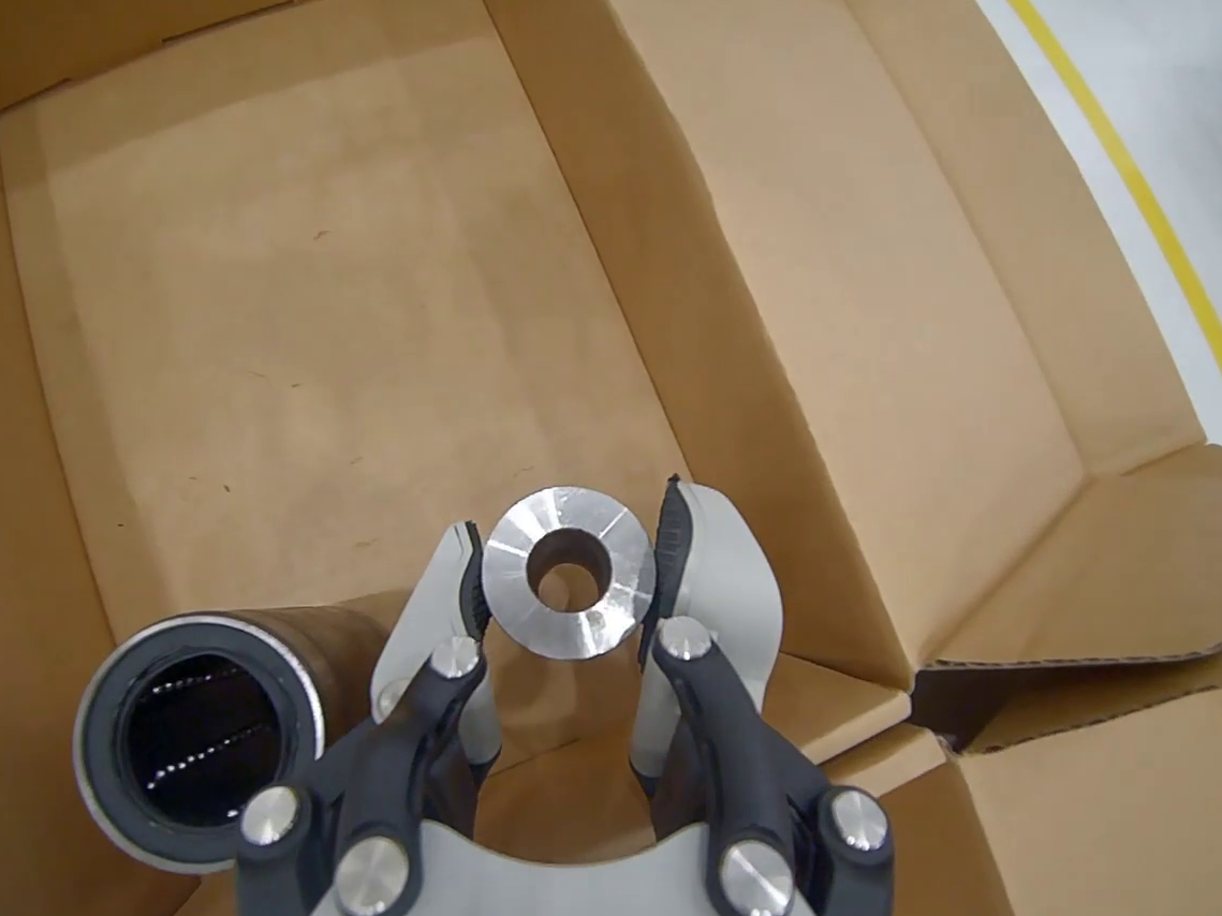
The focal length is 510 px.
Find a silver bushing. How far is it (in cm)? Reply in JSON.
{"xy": [517, 565], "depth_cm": 11.1}
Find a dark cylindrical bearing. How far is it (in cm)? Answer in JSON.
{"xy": [205, 729], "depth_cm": 11.0}
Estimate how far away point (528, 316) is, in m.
0.186
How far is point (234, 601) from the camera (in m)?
0.168
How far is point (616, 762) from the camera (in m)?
0.146
